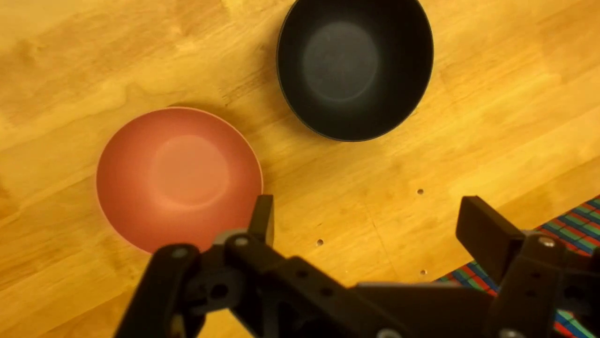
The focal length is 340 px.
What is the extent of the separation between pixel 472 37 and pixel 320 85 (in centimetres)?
20.9

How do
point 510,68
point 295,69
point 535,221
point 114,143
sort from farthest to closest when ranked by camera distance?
point 535,221
point 510,68
point 295,69
point 114,143

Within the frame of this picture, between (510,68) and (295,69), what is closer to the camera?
(295,69)

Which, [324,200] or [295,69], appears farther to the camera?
[324,200]

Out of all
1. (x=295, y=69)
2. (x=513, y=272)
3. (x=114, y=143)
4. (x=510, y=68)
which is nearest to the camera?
(x=513, y=272)

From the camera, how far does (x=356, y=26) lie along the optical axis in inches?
15.93

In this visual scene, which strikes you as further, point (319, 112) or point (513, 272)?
point (319, 112)

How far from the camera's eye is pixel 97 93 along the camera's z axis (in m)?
0.386

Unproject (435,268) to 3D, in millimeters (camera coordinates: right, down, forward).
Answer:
(207, 151, 532)

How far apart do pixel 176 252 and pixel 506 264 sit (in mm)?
115

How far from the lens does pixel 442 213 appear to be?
19.95 inches

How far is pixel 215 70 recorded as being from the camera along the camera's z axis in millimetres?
400

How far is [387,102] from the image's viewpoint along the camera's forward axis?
0.409 meters

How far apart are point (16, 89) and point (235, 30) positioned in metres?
0.244

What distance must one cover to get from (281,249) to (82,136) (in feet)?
0.925

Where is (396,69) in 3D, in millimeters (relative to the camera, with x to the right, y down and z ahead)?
(113, -120, 407)

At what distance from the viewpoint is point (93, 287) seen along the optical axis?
1.479 feet

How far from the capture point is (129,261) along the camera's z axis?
44.9 centimetres

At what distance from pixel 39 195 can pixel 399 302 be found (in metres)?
0.462

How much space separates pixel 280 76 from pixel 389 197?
236 mm

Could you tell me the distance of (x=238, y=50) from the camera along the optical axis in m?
0.398

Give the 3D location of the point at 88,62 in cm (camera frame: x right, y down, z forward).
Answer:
(-23.2, -11.8, 37.6)

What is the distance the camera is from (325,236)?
0.486 m
